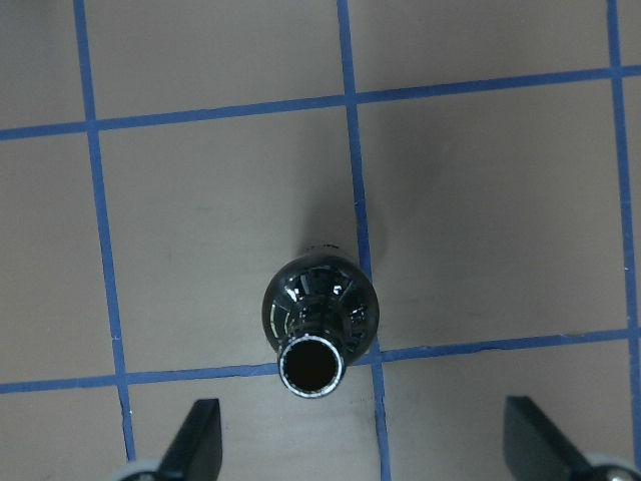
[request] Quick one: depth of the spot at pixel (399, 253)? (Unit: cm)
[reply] 43.0 cm
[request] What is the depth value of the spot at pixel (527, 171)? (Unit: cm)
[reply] 42.4 cm
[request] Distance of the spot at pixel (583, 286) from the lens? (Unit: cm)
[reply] 43.0 cm
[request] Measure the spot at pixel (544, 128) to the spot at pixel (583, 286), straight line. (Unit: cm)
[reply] 15.0 cm
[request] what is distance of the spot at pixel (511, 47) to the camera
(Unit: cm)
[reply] 41.8 cm
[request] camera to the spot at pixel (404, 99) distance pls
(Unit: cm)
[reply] 42.2 cm
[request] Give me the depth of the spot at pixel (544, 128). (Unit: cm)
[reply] 42.2 cm
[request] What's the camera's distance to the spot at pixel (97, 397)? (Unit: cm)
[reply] 44.3 cm
